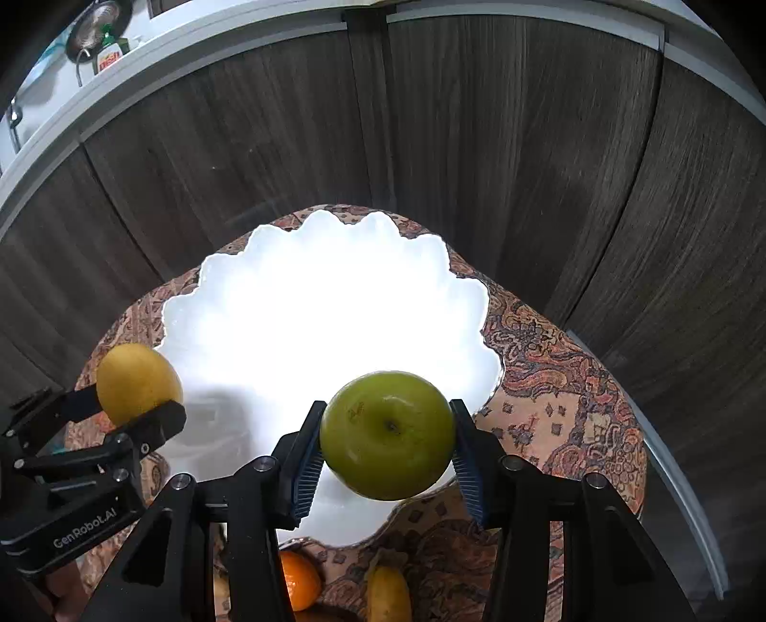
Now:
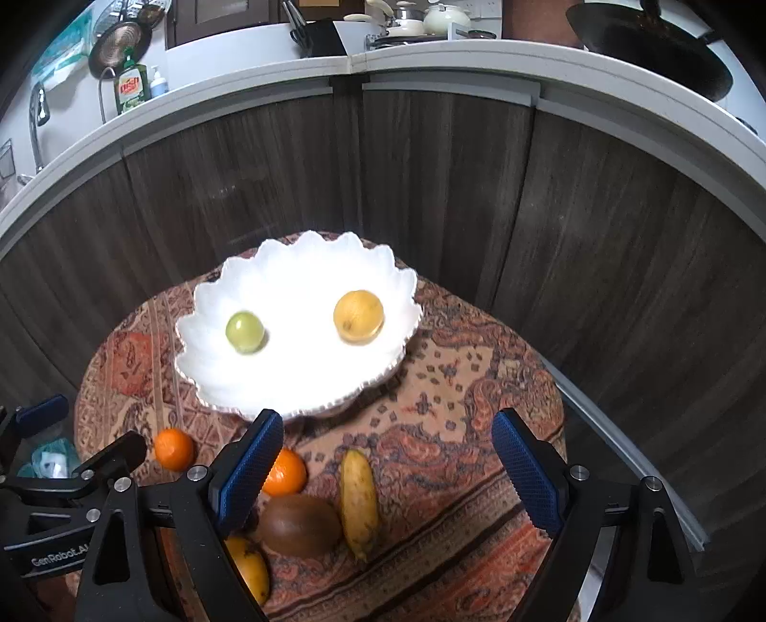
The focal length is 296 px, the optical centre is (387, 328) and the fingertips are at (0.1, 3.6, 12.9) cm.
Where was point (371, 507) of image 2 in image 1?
[405, 619]
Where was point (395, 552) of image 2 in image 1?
out of view
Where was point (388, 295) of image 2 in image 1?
[440, 316]
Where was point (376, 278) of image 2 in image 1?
[421, 284]
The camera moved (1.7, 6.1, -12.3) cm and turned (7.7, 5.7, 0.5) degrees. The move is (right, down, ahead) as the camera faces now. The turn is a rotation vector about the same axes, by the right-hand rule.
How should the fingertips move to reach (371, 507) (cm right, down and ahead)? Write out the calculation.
Same point in image 1: (405, 619)
Lens distortion: too large to triangulate
Depth by eye ≈ 20.4 cm
Right of the camera ≈ -1.3 cm
Down from the camera ≈ 14.2 cm
From the fingertips = (right, down, depth) - fingertips = (-1.3, 14.2, 20.4) - (0.1, 3.6, 12.9) = (-1.4, 10.6, 7.5) cm
Between the fingers? no
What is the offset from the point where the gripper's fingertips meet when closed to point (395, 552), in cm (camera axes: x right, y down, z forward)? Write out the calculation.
Same point in image 1: out of view, so can't triangulate
Depth by eye ≈ 19.2 cm
Right of the camera ≈ 0.6 cm
Down from the camera ≈ 18.4 cm
From the fingertips = (right, down, depth) - fingertips = (0.6, 18.4, 19.2) - (0.1, 3.6, 12.9) = (0.5, 14.8, 6.3) cm
Between the fingers? no
